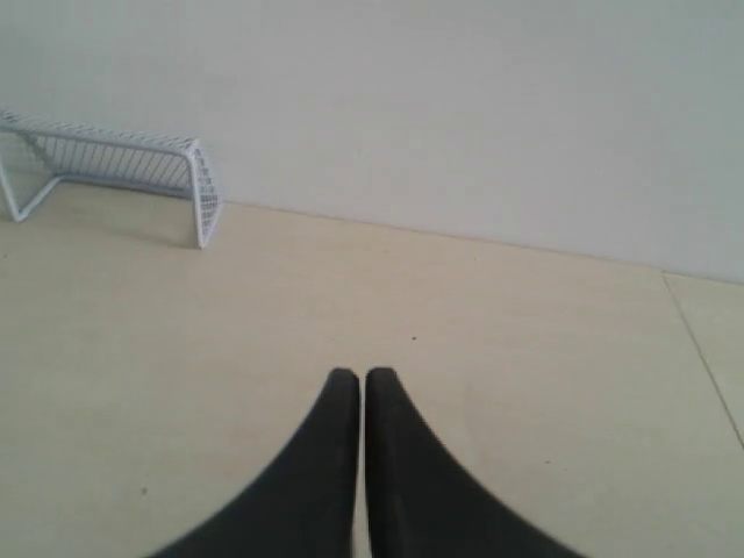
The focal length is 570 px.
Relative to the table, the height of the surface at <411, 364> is 0 centimetres.
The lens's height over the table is 42 centimetres.
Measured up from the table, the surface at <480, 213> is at 4 centimetres.
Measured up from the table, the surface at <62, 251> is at 0 centimetres.
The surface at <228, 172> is 4 centimetres above the table.
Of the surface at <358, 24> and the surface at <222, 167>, the surface at <222, 167> is lower.
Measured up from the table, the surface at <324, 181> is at 5 centimetres.
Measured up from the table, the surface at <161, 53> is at 17 centimetres.
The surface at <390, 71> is 20 centimetres above the table.
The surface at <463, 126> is 15 centimetres above the table.
